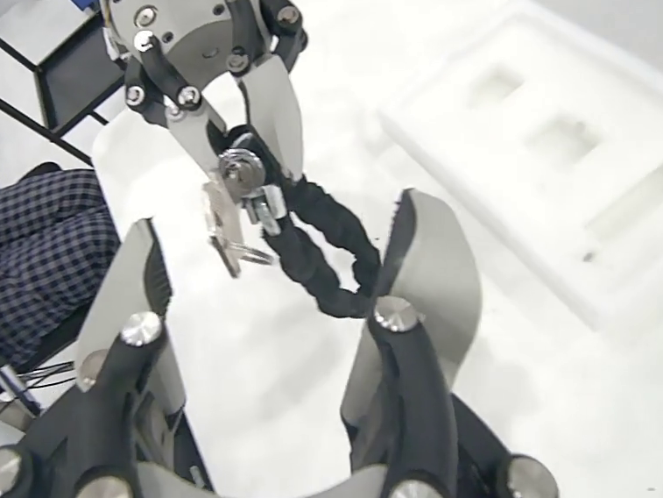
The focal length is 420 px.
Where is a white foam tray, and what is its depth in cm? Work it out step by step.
Pixel: (602, 169)
Edge pixels: (497, 235), (653, 69)
Apparent size = sqrt((653 - 497)^2 + (235 - 69)^2) = 228 px
Physical size ≈ 21.4 cm
Distance = focal length * physical size / apparent size = 420 * 21.4 / 228 = 39.4 cm
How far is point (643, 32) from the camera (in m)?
1.008
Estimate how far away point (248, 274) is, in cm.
50.8
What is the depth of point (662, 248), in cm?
32.1
